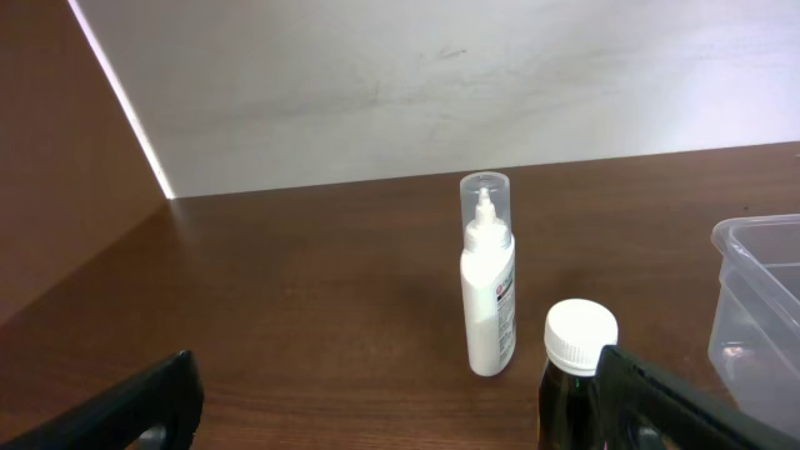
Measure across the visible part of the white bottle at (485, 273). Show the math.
Actual size ≈ 3.4 cm
Opposite edges: (461, 274), (514, 273)
Size in pixels = √((514 − 461)² + (274 − 273)²) = 53 px
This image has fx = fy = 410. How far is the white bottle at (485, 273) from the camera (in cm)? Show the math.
Depth = focal length × actual size ÷ size in pixels = 410 × 3.4 ÷ 53 = 26.3 cm
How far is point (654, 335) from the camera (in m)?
0.302
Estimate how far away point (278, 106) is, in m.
0.632
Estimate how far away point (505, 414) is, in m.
0.267
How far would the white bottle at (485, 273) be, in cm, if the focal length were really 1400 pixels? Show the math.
Depth = focal length × actual size ÷ size in pixels = 1400 × 3.4 ÷ 53 = 89.8 cm
